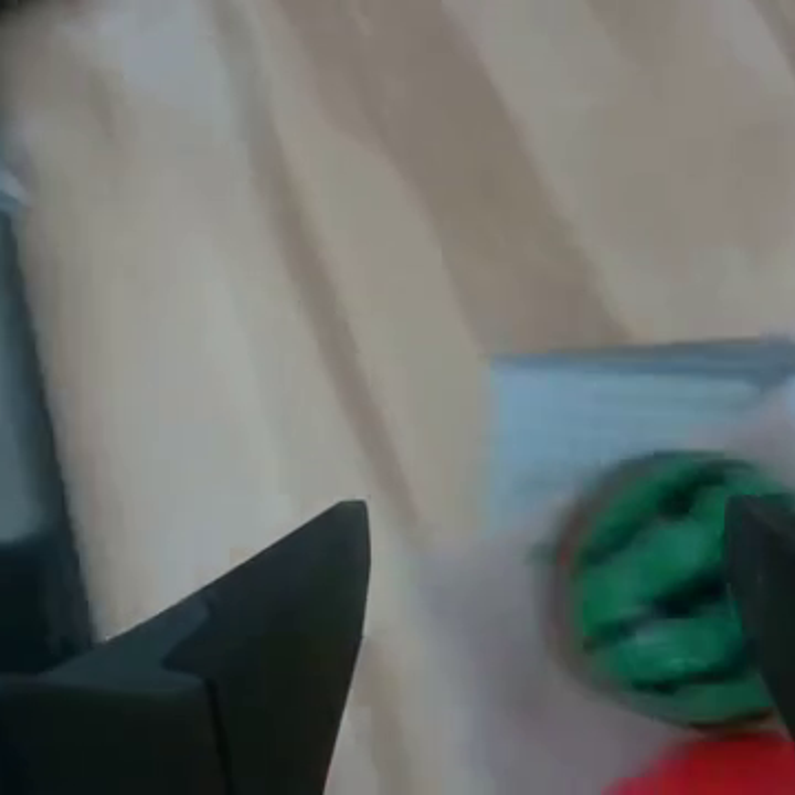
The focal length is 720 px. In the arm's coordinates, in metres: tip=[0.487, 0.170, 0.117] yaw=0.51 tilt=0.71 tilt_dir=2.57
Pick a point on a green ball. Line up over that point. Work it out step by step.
Green ball: pixel (668, 586)
Where the gripper would land: (609, 543)
Gap right in the image ≈ 0.011 m
Gap up in the image ≈ -0.009 m
Image right, in the arm's axes = (cos(yaw), sin(yaw)) = (cos(0.51), sin(0.51)) = (0.873, 0.488)
Image up, in the arm's axes = (-sin(yaw), cos(yaw)) = (-0.488, 0.873)
Move = gap right × image right + gap up × image up = 0.011 × (0.873, 0.488) + (-0.009) × (-0.488, 0.873) = (0.014, -0.002) m
Target = tip + move = (0.487, 0.170) + (0.014, -0.002) = (0.501, 0.168) m
Length of the move = √(0.014² + (-0.002)²) = 0.014 m
Lined up to begin with (within 0.02 m)? 0.014 < 0.02, so yes
